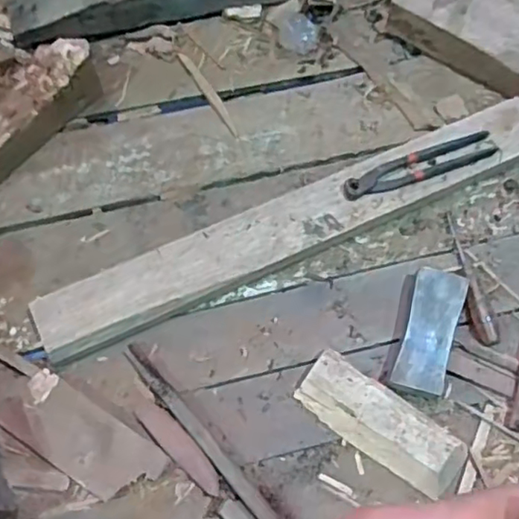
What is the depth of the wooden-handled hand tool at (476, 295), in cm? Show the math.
Edges: (450, 211), (490, 346)
Physical size across the view ≈ 19.2 cm
Apparent size = √((490 - 450)² + (346 - 211)²) = 141 px
Focal length ≈ 590 px
Distance = focal length · physical size / apparent size = 590 · 19.2 / 141 = 80.3 cm
